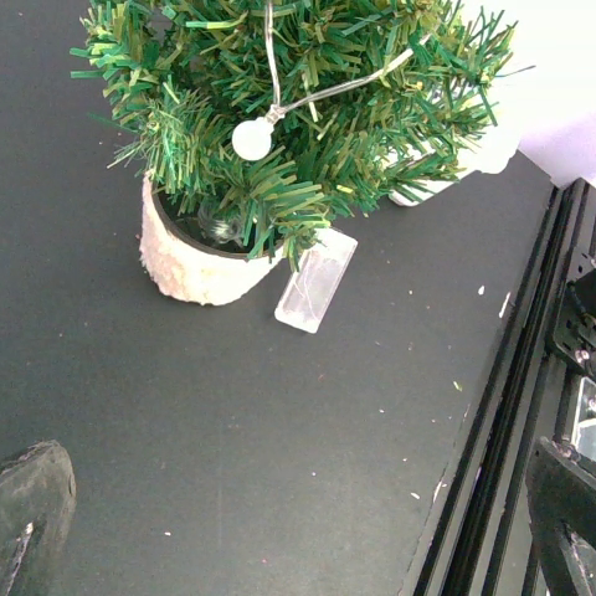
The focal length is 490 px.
Operator: Suppose a fan blew on the white pot seen at (191,272) from the side that faces the centre of the picture. Which way would it get pushed, left or right?
Robot: left
Operator: To get the white pot seen at (191,272) out of the picture by the longest sideways route, do I slide it left or right?
Robot: right
